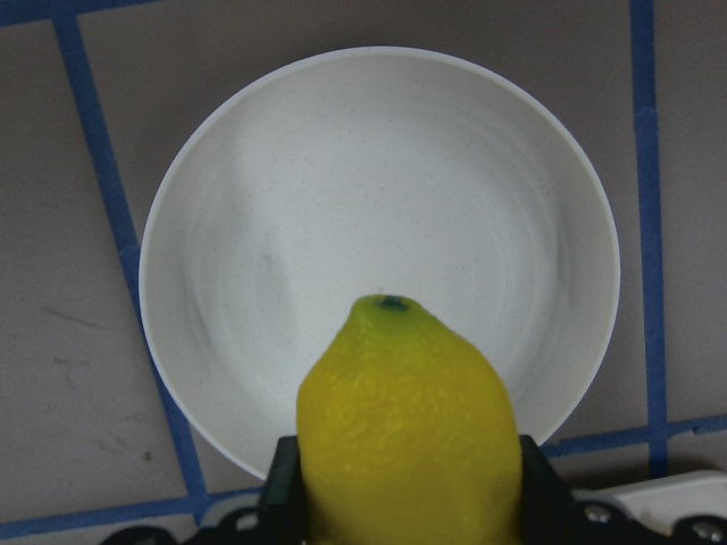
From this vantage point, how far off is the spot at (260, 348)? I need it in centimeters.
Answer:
I'd say 24.5 centimeters.
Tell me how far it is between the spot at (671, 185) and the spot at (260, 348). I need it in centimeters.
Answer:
roughly 20.1 centimeters
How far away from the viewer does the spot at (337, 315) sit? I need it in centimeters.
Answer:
I'd estimate 24.3 centimeters.
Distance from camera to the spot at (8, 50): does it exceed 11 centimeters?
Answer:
Yes
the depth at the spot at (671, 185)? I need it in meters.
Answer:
Looks like 0.237 meters.
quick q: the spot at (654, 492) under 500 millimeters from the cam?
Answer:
Yes
